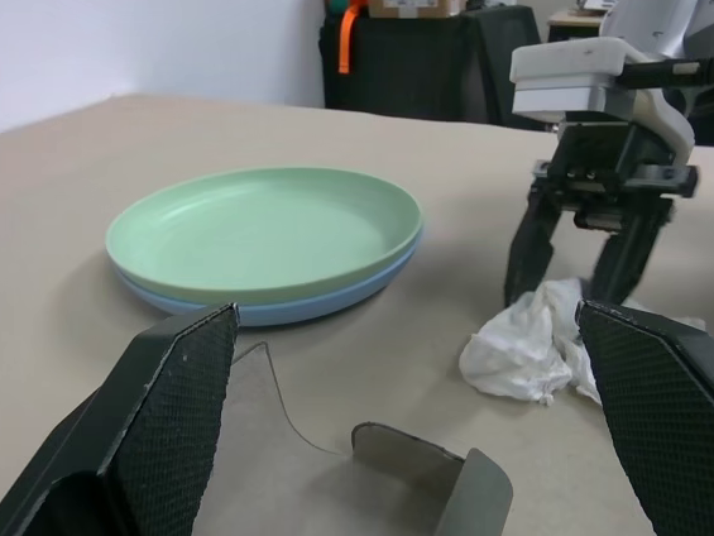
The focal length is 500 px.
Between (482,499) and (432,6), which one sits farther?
(432,6)

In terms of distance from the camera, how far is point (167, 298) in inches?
9.92

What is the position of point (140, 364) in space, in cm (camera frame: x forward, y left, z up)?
(7.1, 3.1, -1.4)

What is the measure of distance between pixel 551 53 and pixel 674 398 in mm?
177

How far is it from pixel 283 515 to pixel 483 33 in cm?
113.4

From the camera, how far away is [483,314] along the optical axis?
0.274 metres

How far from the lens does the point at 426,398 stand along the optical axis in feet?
0.733

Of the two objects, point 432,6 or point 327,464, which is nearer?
point 327,464

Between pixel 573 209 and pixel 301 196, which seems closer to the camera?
pixel 573 209

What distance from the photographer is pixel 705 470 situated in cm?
6.3

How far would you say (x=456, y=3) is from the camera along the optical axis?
3.604ft

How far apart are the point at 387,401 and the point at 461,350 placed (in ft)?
0.166

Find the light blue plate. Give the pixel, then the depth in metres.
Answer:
(279, 314), 0.250 metres

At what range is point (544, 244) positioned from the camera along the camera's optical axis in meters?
0.266

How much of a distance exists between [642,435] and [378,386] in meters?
0.161

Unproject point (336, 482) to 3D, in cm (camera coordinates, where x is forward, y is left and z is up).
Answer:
(18.3, 0.8, -7.9)

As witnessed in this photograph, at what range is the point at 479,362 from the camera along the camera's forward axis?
226 millimetres

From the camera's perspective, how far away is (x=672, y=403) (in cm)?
6.9
